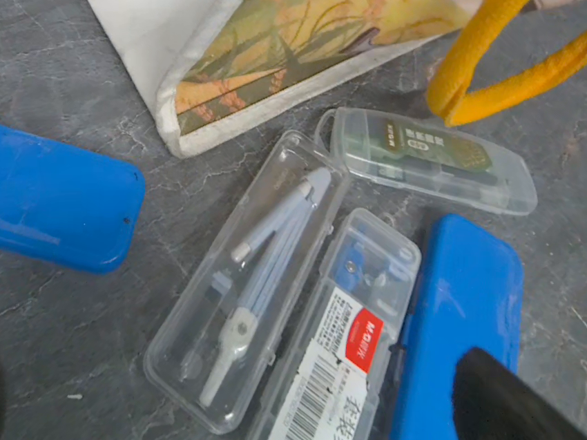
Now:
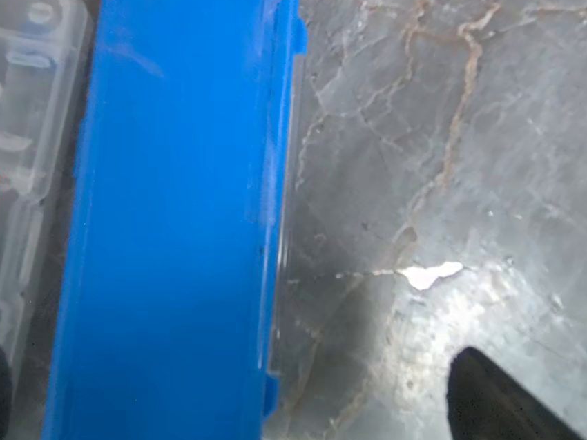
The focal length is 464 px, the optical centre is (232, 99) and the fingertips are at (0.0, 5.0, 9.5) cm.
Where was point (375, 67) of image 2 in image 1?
[540, 360]
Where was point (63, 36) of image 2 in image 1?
[415, 270]
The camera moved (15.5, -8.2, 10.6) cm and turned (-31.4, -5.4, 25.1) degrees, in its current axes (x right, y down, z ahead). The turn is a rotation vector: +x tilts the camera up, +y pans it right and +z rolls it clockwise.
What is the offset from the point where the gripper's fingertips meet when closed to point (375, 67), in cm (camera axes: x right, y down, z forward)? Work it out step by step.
Same point in image 1: (540, 360)
Lens distortion: small
With the camera's turn undone = (540, 360) rotated by (31.4, 5.4, -25.1) degrees = (612, -62)
Parallax in x = 612 - 375 = 237 px
Pixels from centre = 612 - 232 = 380 px
Depth = (focal length * move right - pixels from centre * move ahead) / parallax = (464 * 15.5 - 380 * 10.6) / 237 = (7192 - 4028) / 237 = 3164 / 237 = 13.4 cm
Right of the camera = (x - centre x) * depth / focal length = (375 - 232) * 13.4 / 464 = 4.1 cm
Down from the camera = (y - centre y) * depth / focal length = (67 - 99) * 13.4 / 464 = -0.9 cm
From the fingertips = (right, down, depth) - fingertips = (4.1, -0.9, 13.4) - (0.0, 5.0, 9.5) = (4.1, -5.9, 3.9) cm
Between the fingers? no
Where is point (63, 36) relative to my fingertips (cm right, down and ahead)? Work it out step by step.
Same point in image 1: (415, 270)
Lens distortion: small
With the camera's turn undone = (415, 270) rotated by (31.4, 5.4, -25.1) degrees = (469, -92)
Parallax in x = 469 - 63 = 406 px
Pixels from centre = 469 - 232 = 237 px
Depth = (focal length * move right - pixels from centre * move ahead) / parallax = (464 * 15.5 - 237 * 10.6) / 406 = (7192 - 2512.2) / 406 = 4679.8 / 406 = 11.5 cm
Right of the camera = (x - centre x) * depth / focal length = (63 - 232) * 11.5 / 464 = -4.2 cm
Down from the camera = (y - centre y) * depth / focal length = (36 - 99) * 11.5 / 464 = -1.6 cm
From the fingertips = (right, down, depth) - fingertips = (-4.2, -1.6, 11.5) - (0.0, 5.0, 9.5) = (-4.2, -6.6, 2.0) cm
Between the fingers? no
